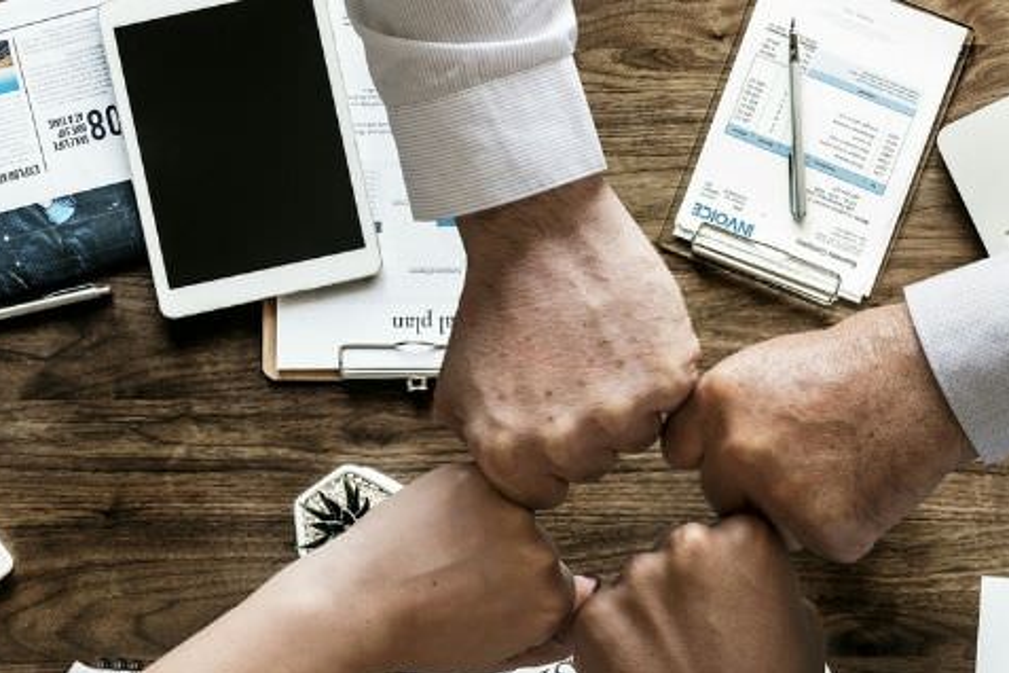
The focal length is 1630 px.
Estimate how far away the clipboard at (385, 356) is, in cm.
126.3
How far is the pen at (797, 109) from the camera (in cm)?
124.5
